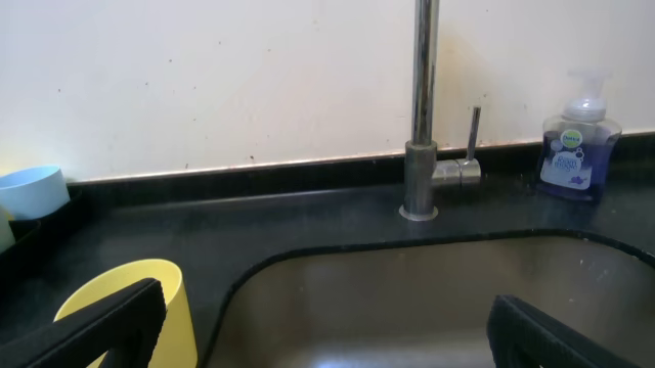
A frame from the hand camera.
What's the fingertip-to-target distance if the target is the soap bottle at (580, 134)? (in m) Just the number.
0.446
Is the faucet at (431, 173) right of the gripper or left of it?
right
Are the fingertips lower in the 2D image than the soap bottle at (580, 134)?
yes
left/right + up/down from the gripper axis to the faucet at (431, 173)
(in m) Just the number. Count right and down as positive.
(0.118, 0.096)
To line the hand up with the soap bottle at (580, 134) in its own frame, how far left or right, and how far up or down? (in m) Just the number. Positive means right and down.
(0.303, 0.058)
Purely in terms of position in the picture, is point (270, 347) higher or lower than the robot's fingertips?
lower
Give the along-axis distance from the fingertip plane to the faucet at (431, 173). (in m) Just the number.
0.288
